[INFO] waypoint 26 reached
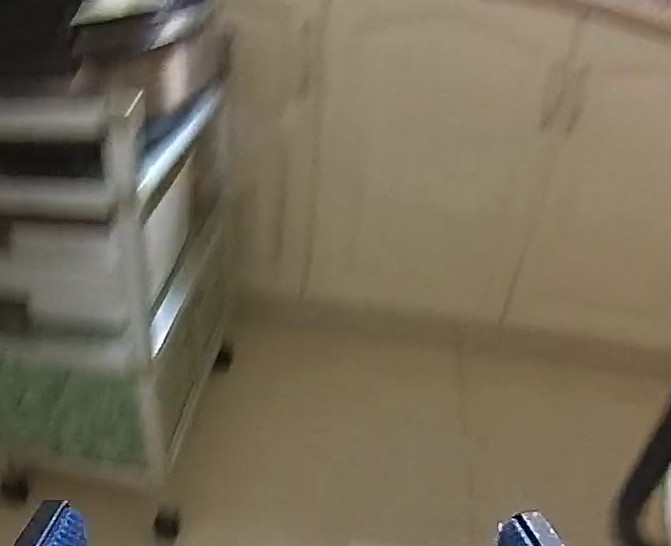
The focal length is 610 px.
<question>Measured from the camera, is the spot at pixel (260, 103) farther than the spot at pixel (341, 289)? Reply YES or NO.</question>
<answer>NO</answer>
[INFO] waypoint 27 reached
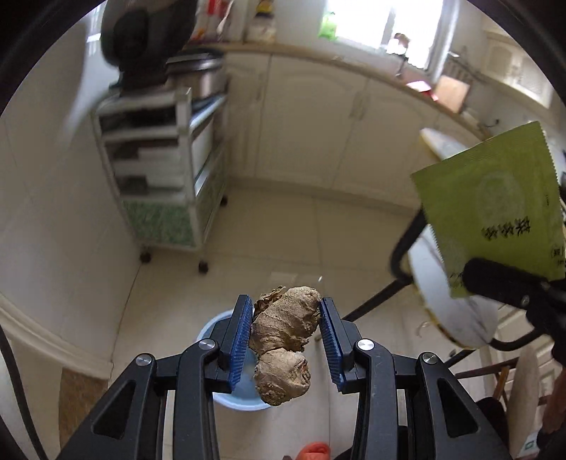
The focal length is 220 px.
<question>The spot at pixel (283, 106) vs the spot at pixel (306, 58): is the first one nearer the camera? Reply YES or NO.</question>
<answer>NO</answer>
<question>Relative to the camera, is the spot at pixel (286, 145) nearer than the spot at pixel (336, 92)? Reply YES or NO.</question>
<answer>NO</answer>
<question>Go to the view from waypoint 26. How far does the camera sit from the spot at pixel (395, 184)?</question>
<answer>I'd say 1.40 m.</answer>
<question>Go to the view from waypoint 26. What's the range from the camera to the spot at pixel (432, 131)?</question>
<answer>Depth: 1.32 m.</answer>
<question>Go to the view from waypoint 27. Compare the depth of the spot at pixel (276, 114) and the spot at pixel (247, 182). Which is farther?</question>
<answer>My answer is the spot at pixel (247, 182).</answer>
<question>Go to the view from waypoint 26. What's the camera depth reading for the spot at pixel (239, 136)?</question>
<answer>Its depth is about 1.35 m.</answer>
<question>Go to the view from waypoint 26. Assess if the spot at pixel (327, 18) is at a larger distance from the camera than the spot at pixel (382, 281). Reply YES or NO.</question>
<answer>NO</answer>
